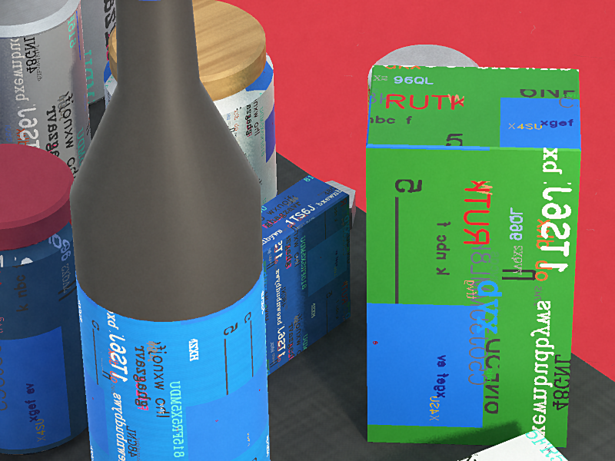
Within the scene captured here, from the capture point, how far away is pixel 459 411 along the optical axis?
1.242 m

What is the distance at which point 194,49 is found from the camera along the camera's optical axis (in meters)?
1.053

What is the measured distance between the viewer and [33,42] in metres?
1.324

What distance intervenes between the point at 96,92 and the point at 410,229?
0.340 meters

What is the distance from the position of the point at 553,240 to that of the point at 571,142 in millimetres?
48

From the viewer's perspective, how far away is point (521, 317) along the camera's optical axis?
1208 mm

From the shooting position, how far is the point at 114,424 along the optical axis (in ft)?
3.710

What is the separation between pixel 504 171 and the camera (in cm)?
116.3

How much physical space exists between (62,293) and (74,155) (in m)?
0.184

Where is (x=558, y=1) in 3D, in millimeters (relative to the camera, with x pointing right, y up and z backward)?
(294, 269, -3231)

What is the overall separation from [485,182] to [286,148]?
72.17 inches

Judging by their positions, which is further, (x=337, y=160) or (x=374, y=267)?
(x=337, y=160)

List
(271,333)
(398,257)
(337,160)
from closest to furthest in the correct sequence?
(398,257) → (271,333) → (337,160)

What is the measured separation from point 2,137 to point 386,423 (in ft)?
0.825

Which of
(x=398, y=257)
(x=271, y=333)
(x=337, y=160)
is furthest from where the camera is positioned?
(x=337, y=160)

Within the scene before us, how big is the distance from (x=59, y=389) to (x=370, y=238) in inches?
6.29

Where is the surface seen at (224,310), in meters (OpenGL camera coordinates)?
(-0.033, -0.032, -1.095)

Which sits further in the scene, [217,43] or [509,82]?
[217,43]

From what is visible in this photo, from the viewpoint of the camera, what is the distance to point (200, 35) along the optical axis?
131.0cm

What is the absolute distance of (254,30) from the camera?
1313 millimetres

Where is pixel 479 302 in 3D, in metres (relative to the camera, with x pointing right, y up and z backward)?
(0.075, -0.031, -1.205)

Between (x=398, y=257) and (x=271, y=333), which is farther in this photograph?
(x=271, y=333)

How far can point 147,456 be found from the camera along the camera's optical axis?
113.2 cm
